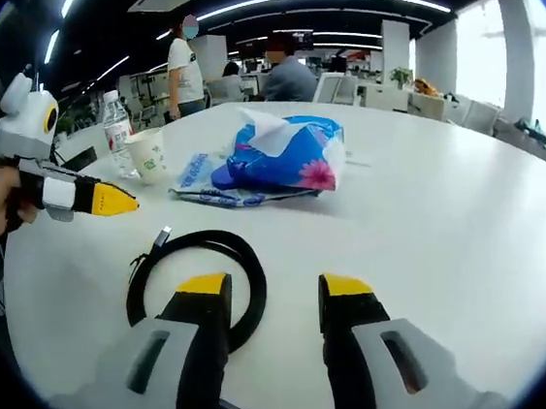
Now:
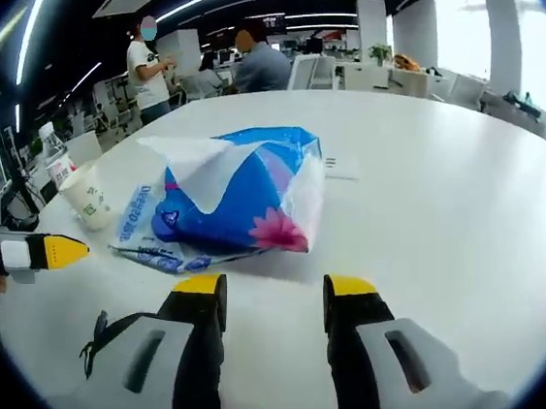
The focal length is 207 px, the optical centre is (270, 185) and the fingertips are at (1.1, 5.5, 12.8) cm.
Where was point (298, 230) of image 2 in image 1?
[330, 172]
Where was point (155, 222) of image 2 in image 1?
[216, 174]
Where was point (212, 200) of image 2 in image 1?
[278, 150]
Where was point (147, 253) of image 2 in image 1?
[209, 194]
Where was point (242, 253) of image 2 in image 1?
[288, 193]
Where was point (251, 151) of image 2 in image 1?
[303, 126]
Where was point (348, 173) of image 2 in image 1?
[362, 162]
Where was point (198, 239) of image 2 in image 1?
[254, 184]
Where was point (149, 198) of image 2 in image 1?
[207, 161]
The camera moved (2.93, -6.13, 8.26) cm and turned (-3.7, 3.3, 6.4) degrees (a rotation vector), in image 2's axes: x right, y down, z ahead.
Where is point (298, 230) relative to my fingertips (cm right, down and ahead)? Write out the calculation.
Same point in image 1: (330, 172)
Lens distortion: small
Without the rotation = (330, 172) rotated by (3.7, -3.3, -6.4) degrees = (315, 153)
Shift in y = 153 - 230 = -77 px
Pixels from centre = 153 - 185 = -32 px
Depth = (focal length × move down - pixels from centre × move ahead) / shift = (207 × (-6.13) - (-32) × 8.26) / (-77) = (-1268.91 - (-264.32)) / (-77) = -1004.59 / (-77) = 13.0 cm
Right of the camera = (x - centre x) × depth / focal length = (298 - 270) × 13.0 / 207 = 1.8 cm
Down from the camera = (y - centre y) × depth / focal length = (230 - 185) × 13.0 / 207 = 2.8 cm
Offset = (right, down, depth) - fingertips = (1.8, 2.8, 13.0) - (1.1, 5.5, 12.8) = (0.7, -2.7, 0.2) cm
Between the fingers? no
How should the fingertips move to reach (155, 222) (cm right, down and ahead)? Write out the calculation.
Same point in image 1: (216, 174)
Lens distortion: too large to triangulate
Depth ≈ 20.0 cm
Right of the camera ≈ -12.8 cm
Down from the camera ≈ 4.1 cm
Offset = (right, down, depth) - fingertips = (-12.8, 4.1, 20.0) - (1.1, 5.5, 12.8) = (-13.9, -1.4, 7.2) cm
Between the fingers? no
